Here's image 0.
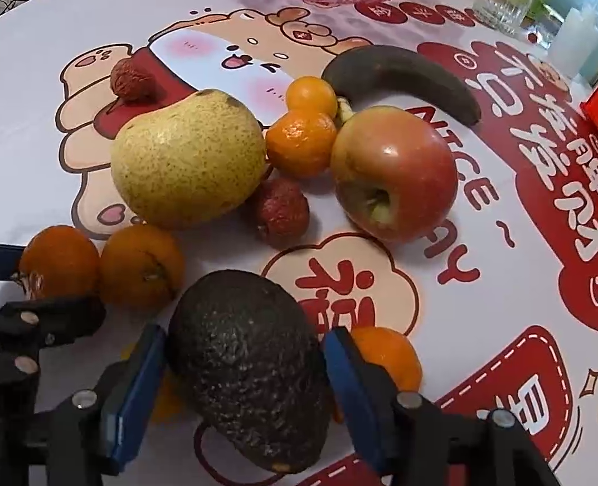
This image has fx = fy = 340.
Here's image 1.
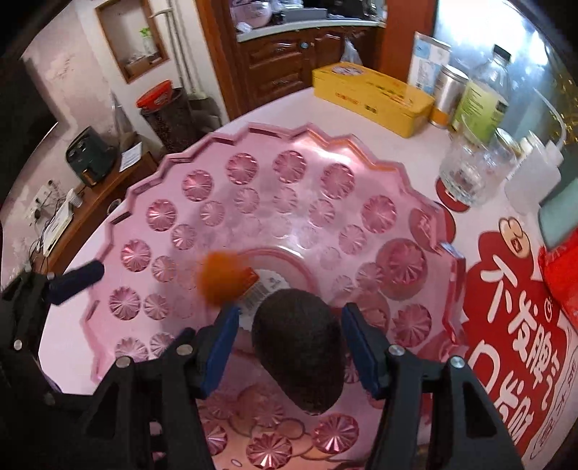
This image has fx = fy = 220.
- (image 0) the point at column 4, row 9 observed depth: 84.0 centimeters
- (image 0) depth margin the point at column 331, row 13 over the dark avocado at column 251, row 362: 18.4 centimeters
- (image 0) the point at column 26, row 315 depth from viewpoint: 9.1 centimeters
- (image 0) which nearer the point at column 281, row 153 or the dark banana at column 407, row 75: the point at column 281, row 153
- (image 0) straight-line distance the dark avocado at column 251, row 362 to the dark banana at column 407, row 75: 22.7 centimeters
